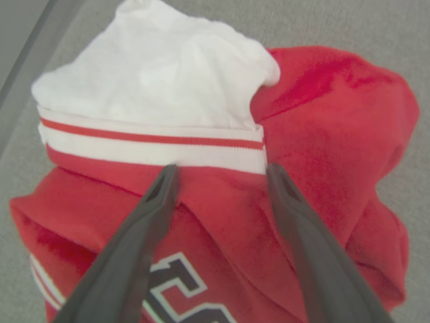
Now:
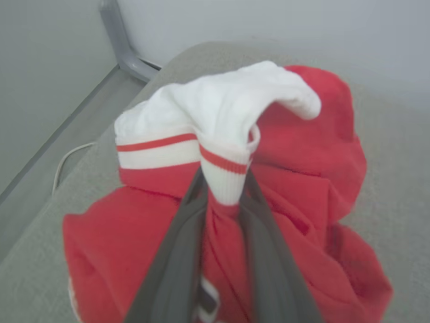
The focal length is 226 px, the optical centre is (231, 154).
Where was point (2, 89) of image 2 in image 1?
out of view
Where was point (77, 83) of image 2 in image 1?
out of view
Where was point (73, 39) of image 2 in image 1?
out of view
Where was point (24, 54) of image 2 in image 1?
out of view
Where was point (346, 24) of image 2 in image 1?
out of view
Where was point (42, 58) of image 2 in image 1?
out of view
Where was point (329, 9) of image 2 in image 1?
out of view
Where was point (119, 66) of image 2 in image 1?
out of view
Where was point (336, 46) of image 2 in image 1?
out of view
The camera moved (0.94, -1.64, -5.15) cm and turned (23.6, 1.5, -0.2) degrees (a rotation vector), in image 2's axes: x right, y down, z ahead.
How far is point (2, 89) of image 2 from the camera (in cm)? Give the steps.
Match in image 1: out of view, so can't triangulate
Estimated depth ≈ 39.9 cm
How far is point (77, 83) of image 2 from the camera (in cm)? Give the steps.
Match in image 1: out of view, so can't triangulate
Estimated depth ≈ 54.8 cm
